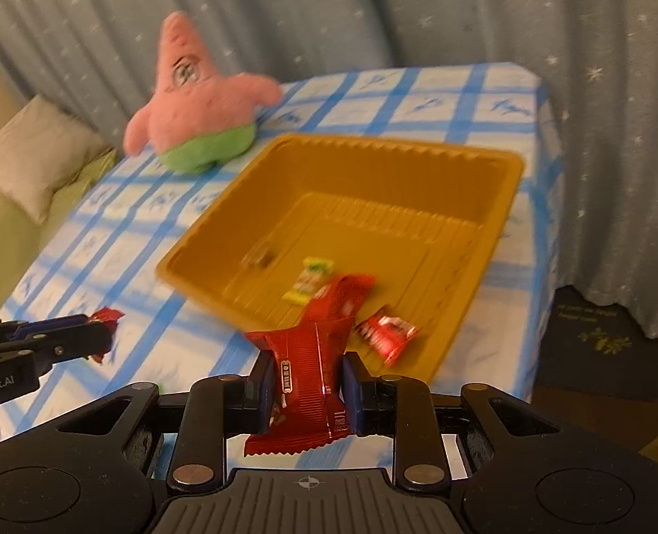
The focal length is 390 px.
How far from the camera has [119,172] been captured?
2.420 feet

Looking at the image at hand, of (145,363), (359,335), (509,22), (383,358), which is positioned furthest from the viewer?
(509,22)

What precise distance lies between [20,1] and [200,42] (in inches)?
41.49

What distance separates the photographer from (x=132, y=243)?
0.525 meters

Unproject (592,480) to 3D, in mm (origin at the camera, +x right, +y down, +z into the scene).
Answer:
(46, 36, 49)

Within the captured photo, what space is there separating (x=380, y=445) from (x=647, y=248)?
0.900 m

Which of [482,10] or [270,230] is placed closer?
[270,230]

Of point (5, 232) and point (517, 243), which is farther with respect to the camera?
point (5, 232)

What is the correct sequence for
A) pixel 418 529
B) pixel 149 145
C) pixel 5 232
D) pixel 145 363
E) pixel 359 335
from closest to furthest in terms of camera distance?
pixel 418 529 → pixel 359 335 → pixel 145 363 → pixel 149 145 → pixel 5 232

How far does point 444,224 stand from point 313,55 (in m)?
0.583

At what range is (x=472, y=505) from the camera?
4.9 cm

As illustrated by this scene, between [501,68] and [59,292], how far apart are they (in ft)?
2.599

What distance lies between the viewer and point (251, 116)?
0.550 meters

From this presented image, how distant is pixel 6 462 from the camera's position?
45 millimetres

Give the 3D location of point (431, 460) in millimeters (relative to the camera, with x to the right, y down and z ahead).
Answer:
(18, 34, 63)

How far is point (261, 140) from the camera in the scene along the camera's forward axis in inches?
23.45

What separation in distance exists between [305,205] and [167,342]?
0.690ft

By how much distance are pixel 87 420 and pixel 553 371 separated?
43.38 inches

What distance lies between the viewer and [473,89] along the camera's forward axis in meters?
0.510

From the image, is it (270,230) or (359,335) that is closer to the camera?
(359,335)

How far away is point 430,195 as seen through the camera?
34.7cm

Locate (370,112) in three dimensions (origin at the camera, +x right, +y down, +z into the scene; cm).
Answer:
(6.3, -22.7, 55.0)

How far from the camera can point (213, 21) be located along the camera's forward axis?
2.390 feet
